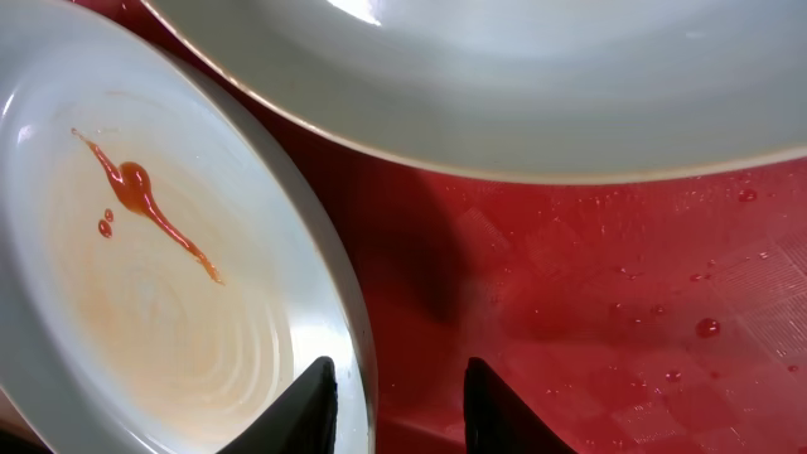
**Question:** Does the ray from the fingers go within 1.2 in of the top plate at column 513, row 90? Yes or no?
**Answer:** no

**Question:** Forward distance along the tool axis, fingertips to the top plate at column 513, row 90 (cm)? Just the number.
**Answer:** 0.8

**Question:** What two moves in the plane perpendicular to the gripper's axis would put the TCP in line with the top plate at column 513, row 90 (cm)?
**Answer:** right by 2.1 and up by 6.2

